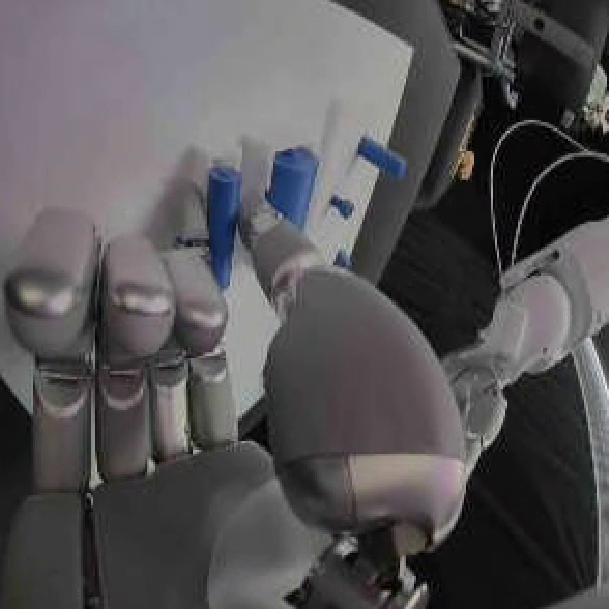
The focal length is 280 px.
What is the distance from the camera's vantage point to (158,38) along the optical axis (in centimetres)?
7.4

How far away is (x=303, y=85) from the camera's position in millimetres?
152

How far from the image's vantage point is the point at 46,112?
5.4cm

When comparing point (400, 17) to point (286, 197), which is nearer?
point (286, 197)

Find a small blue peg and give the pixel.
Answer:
[224,218]

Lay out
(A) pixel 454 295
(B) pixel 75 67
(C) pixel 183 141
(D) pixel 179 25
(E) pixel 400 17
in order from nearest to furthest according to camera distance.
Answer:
(B) pixel 75 67
(D) pixel 179 25
(C) pixel 183 141
(E) pixel 400 17
(A) pixel 454 295

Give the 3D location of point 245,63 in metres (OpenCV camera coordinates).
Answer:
(-0.023, -0.092, 0.111)

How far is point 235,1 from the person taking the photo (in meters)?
0.089

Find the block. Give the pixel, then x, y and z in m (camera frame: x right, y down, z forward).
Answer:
(293, 181), at (-0.005, -0.052, 0.142)

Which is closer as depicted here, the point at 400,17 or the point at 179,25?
the point at 179,25

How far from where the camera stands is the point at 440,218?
2.610 metres

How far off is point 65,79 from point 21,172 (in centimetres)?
3.0

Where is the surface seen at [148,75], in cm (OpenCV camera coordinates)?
(-5.5, -7.0, 7.8)

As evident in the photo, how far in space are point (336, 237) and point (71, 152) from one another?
28.0 cm

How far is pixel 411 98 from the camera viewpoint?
33.0 centimetres

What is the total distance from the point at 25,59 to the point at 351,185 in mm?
276

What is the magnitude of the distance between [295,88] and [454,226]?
2966mm

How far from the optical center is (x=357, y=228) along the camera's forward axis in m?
0.384

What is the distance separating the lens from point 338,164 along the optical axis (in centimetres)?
23.6
